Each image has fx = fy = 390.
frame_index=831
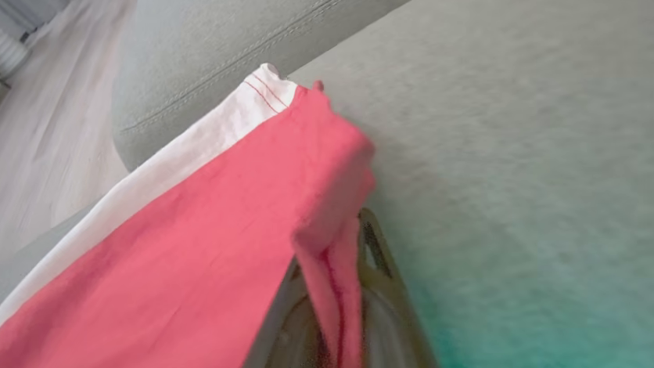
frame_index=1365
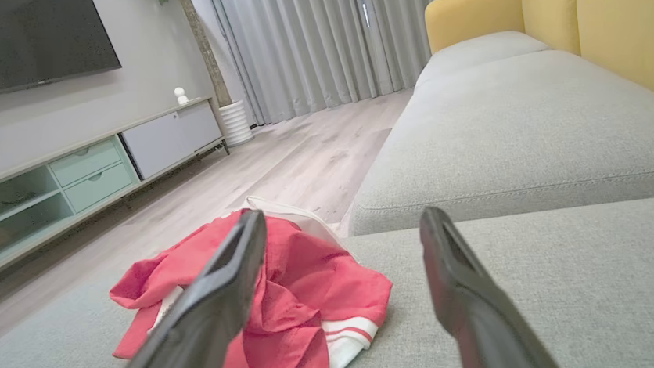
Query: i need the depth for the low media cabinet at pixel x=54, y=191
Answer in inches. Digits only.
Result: 75.9
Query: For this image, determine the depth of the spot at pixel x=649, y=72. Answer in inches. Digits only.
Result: 30.1
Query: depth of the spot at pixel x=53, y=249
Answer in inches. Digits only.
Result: 87.0
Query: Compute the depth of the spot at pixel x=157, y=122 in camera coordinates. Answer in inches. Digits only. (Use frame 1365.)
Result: 99.0
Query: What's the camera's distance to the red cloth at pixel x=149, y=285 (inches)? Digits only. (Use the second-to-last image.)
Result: 5.9
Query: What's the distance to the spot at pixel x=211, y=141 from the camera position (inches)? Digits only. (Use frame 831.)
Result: 7.4
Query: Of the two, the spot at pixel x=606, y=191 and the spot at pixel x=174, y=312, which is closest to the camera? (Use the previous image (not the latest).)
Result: spot at pixel x=606, y=191
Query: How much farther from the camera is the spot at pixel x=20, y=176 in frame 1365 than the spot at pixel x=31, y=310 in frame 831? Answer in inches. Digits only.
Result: 67.4
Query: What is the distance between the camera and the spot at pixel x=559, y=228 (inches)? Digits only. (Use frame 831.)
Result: 4.0
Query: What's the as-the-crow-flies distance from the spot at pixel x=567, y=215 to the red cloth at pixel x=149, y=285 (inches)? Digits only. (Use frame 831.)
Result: 5.7
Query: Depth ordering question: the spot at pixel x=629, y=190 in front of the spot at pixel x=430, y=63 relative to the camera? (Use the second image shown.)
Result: yes
